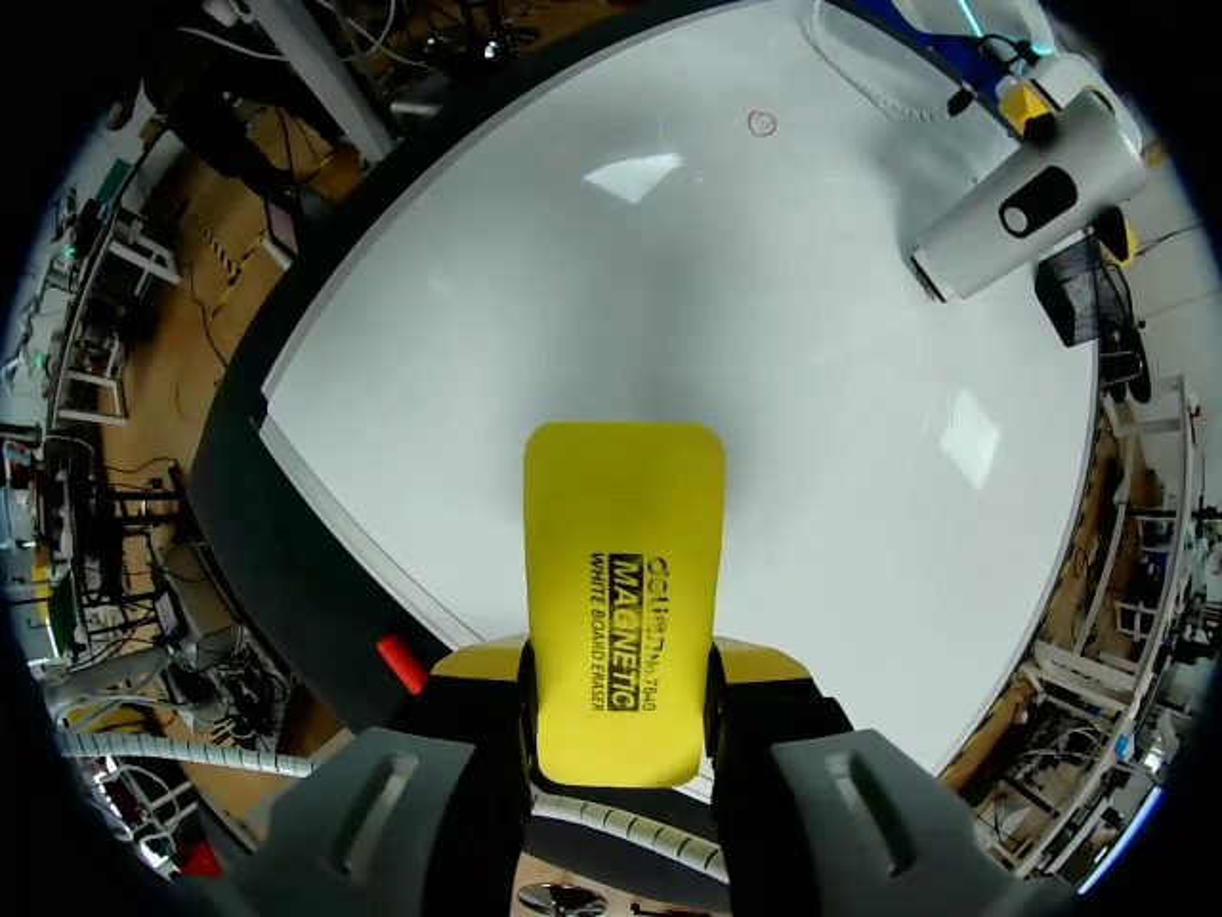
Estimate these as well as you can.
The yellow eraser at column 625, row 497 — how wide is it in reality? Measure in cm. about 4.6 cm
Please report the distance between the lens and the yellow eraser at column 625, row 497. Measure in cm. about 9.4 cm
